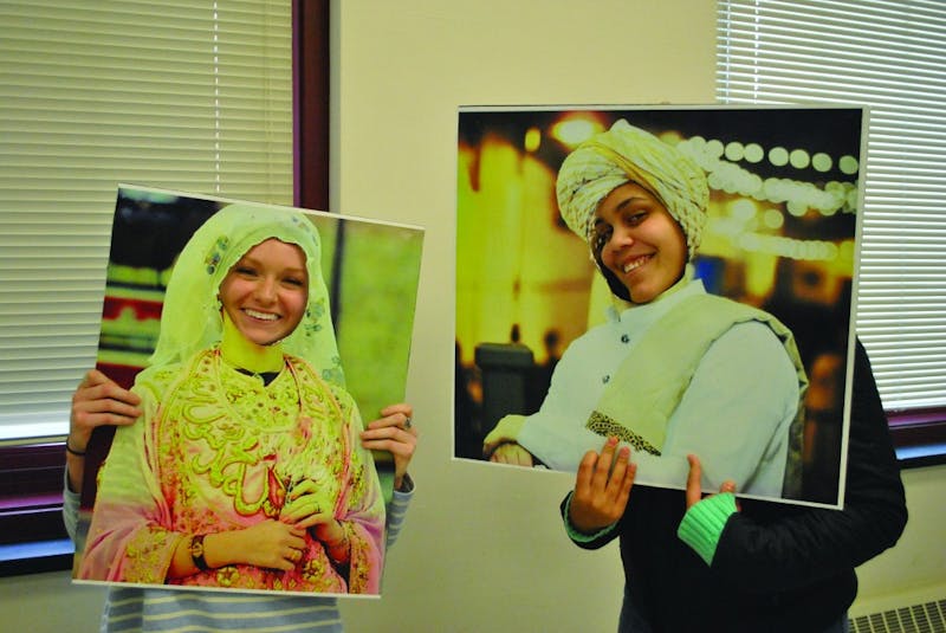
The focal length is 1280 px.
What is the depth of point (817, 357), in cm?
198.7
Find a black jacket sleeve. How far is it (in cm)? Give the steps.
Location: (821, 530)
Opposite edges: (747, 592), (889, 433)
Size in pixels = √((889 − 747)² + (592 − 433)²) = 213 px
Actual size ≈ 33.1 cm
Depth = focal length × actual size ÷ size in pixels = 1280 × 33.1 ÷ 213 = 198.9 cm
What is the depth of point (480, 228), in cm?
219.2
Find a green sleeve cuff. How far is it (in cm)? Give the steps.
Location: (706, 524)
Opposite edges: (693, 549), (724, 492)
Size in pixels = √((724 − 693)² + (549 − 492)²) = 65 px
Actual size ≈ 10.0 cm
Depth = focal length × actual size ÷ size in pixels = 1280 × 10.0 ÷ 65 = 196.9 cm
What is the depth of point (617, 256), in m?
2.094
